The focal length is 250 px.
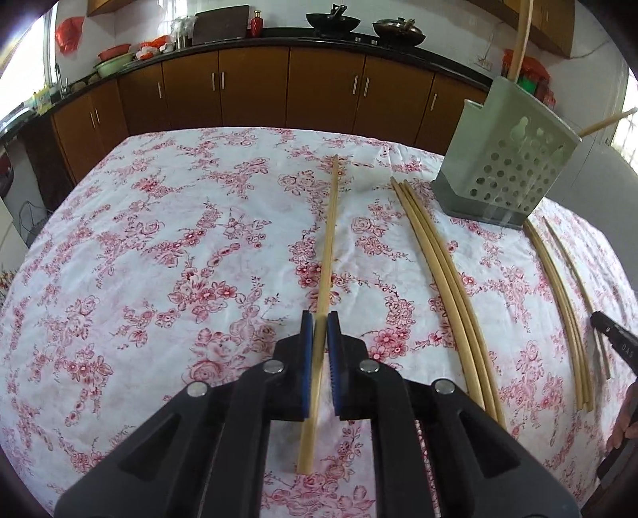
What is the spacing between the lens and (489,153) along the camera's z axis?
0.148m

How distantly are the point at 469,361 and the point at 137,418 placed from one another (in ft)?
0.599

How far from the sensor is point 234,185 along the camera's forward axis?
0.194m

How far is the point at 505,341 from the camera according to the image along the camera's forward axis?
12.6cm

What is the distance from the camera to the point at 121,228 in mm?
152

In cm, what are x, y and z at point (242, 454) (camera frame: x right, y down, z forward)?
(-1.8, 4.6, 4.2)

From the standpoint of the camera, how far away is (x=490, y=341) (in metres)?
0.126

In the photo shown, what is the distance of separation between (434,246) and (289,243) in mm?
106

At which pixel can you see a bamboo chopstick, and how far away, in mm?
(329, 235), 163 mm

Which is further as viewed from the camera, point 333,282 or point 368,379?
point 333,282

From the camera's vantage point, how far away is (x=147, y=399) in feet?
0.282

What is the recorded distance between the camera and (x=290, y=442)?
0.087 meters

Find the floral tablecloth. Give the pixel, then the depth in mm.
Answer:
[159, 255], 141 mm

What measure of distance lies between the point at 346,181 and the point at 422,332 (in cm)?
14.6

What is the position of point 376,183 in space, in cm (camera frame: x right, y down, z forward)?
(5.5, -7.2, 21.8)

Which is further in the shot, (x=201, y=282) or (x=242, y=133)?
(x=242, y=133)

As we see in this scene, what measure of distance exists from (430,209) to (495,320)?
11.4 centimetres

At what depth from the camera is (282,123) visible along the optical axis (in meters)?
1.168

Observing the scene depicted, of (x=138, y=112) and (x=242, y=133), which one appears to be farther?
(x=138, y=112)

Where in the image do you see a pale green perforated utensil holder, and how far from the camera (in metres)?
(507, 167), 0.155 metres
